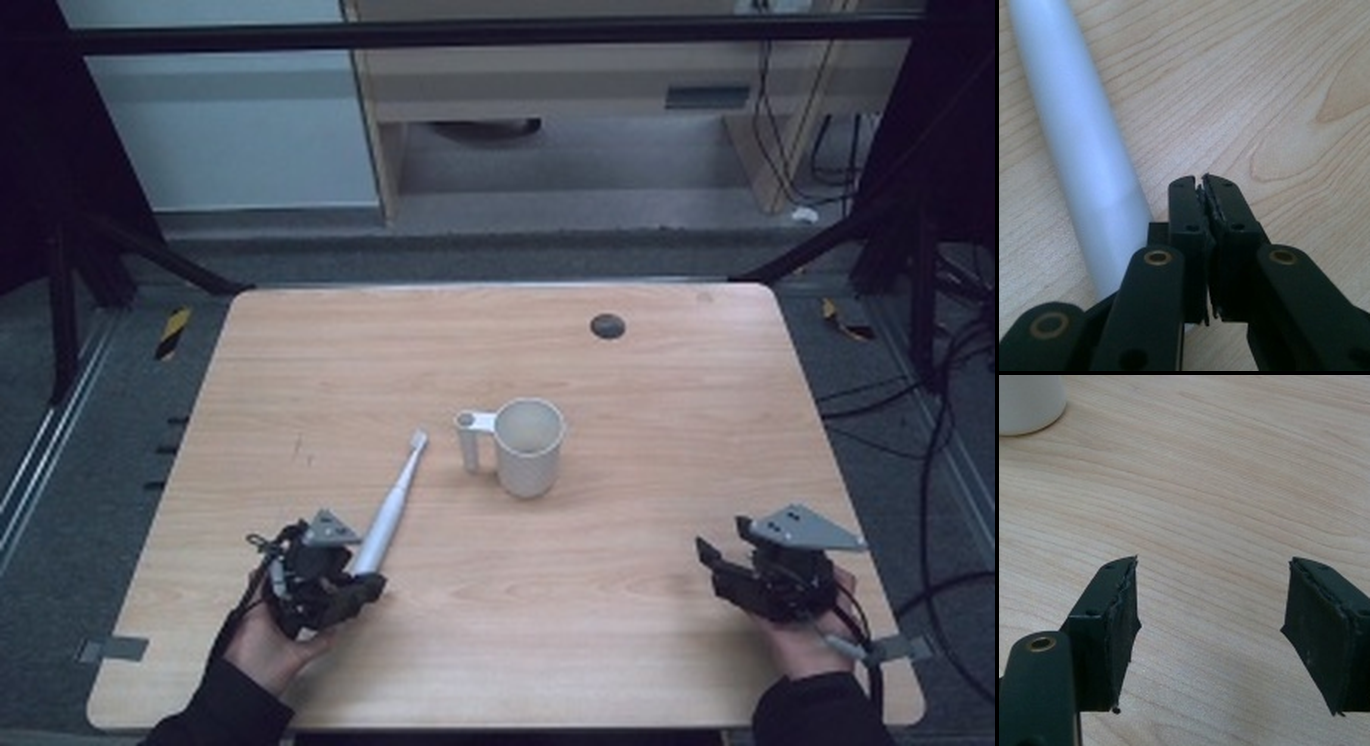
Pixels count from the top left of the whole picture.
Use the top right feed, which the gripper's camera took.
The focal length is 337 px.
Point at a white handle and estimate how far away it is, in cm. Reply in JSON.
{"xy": [1075, 146], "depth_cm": 10.8}
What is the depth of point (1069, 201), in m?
0.109
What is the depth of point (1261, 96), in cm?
14.6
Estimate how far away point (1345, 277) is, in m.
0.128
